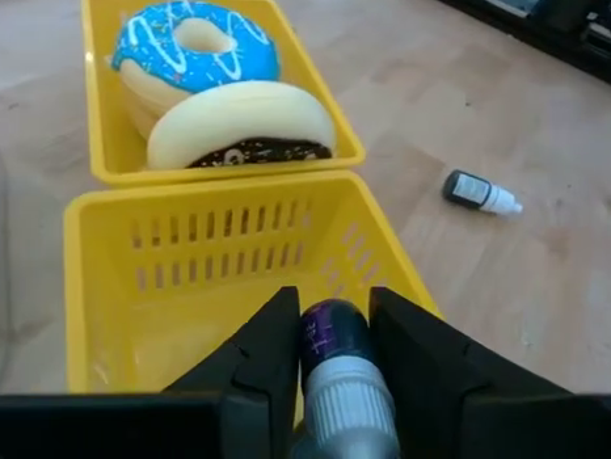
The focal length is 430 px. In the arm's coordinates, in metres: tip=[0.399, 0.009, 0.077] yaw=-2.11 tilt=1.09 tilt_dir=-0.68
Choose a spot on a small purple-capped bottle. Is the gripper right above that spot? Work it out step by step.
Small purple-capped bottle: at (336, 358)
Going straight down, the gripper lands at: (266, 406)
Offset right in the picture ≈ -0.007 m, after correcting for the viewing angle (in raw pixels, the point is right of the landing spot)
Offset up in the picture ≈ -0.024 m, after correcting for the viewing angle (in raw pixels, the point is above the landing spot)
Picture right, in the arm's axes = (cos(yaw), sin(yaw)) = (cos(-2.11), sin(-2.11)) = (-0.513, -0.858)
Picture up, in the arm's axes = (-sin(yaw), cos(yaw)) = (0.858, -0.513)
Move = offset right × picture right + offset up × picture up = -0.007 × (-0.513, -0.858) + (-0.024) × (0.858, -0.513) = (-0.017, 0.018) m
Goal = tip + move = (0.399, 0.009) + (-0.017, 0.018) = (0.382, 0.027) m
Distance to move = √((-0.017)² + 0.018²) = 0.025 m
Lined up (within 0.02 m)? 0.025 ≥ 0.02, so no
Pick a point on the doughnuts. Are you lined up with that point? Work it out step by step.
Doughnuts: at (186, 46)
Going straight down, the gripper lands at: (266, 406)
Offset right in the picture ≈ -0.060 m
Offset up in the picture ≈ 0.147 m
Picture right, in the arm's axes = (cos(yaw), sin(yaw)) = (cos(-2.11), sin(-2.11)) = (-0.513, -0.858)
Picture up, in the arm's axes = (-sin(yaw), cos(yaw)) = (0.858, -0.513)
Move = offset right × picture right + offset up × picture up = -0.060 × (-0.513, -0.858) + 0.147 × (0.858, -0.513) = (0.157, -0.024) m
Goal = tip + move = (0.399, 0.009) + (0.157, -0.024) = (0.556, -0.015) m
Distance to move = √(0.157² + (-0.024)²) = 0.159 m
Lined up (within 0.02 m)? 0.159 ≥ 0.02, so no
